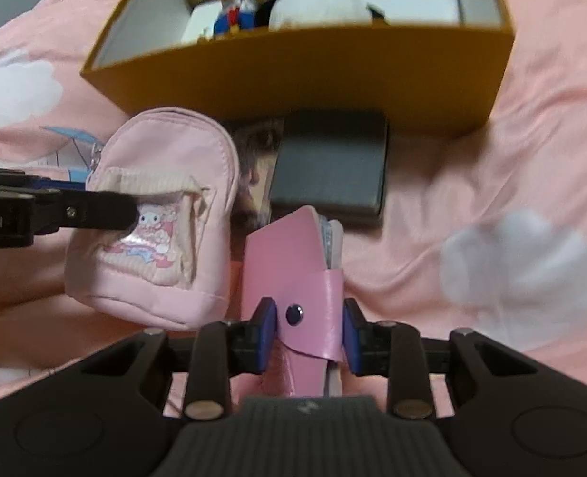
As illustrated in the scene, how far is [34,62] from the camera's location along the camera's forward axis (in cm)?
25.4

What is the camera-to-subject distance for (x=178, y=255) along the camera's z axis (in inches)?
6.57

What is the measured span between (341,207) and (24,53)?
1.161 ft

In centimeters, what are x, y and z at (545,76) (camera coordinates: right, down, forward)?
(18.8, -12.0, 19.8)

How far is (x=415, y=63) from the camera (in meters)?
0.173

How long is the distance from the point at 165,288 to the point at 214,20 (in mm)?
280

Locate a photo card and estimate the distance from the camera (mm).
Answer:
(256,162), 255 mm

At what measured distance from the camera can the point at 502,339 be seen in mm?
194

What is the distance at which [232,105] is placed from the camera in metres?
0.249

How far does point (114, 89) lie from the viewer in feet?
0.777

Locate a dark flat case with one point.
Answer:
(332,162)

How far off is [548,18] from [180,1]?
1.205 feet

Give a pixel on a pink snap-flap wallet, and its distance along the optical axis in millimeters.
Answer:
[291,269], 152 millimeters

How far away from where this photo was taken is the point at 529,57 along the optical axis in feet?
0.670

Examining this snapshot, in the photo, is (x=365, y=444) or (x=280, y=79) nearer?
(x=365, y=444)

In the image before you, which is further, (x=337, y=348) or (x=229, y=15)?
(x=229, y=15)

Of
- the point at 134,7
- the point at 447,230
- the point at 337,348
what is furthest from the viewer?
the point at 134,7

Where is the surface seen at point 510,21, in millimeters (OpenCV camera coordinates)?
(110, -111, 132)

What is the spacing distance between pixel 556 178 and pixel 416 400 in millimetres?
180

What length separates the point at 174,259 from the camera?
0.166 m
